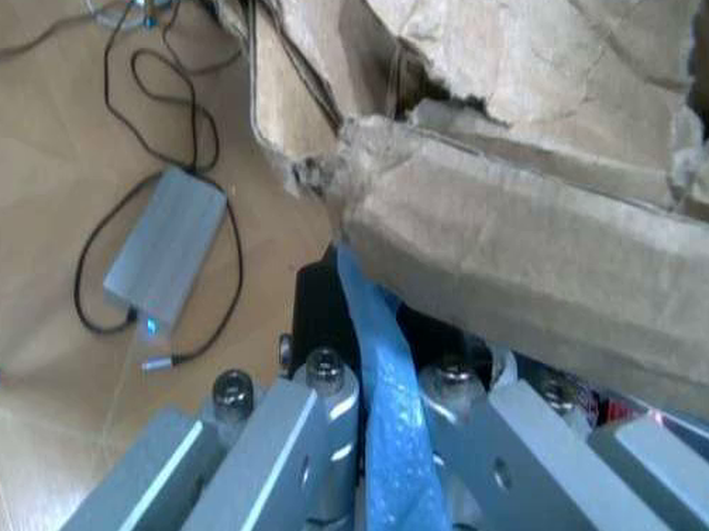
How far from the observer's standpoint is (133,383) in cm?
77.8

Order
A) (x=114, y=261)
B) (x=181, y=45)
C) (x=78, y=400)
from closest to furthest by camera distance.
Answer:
(x=78, y=400)
(x=114, y=261)
(x=181, y=45)

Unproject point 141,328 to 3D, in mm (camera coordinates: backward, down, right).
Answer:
(-819, 88, -392)

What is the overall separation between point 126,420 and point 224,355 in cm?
18.7

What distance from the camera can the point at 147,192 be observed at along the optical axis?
930 mm

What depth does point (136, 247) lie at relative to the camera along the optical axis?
2.747 feet

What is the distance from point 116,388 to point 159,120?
18.75 inches

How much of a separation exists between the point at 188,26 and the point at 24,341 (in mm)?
708

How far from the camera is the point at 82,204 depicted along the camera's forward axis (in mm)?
873

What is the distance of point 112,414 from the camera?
748 mm

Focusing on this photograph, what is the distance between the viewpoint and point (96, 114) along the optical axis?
3.151 feet

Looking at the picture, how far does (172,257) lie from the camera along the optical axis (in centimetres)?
85.5

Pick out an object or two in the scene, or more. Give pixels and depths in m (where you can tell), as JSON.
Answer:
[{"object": "blue bag", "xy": [392, 433]}, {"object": "grey power adapter", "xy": [164, 252], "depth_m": 0.853}, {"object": "cardboard", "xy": [553, 195]}]

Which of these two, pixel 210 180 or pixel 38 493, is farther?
pixel 210 180

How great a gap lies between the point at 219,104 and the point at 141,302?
447 mm

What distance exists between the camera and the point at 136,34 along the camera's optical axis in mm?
1083

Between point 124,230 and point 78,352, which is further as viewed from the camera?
point 124,230

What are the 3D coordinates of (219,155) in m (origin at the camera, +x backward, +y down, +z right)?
(-1.024, -0.189, -0.310)
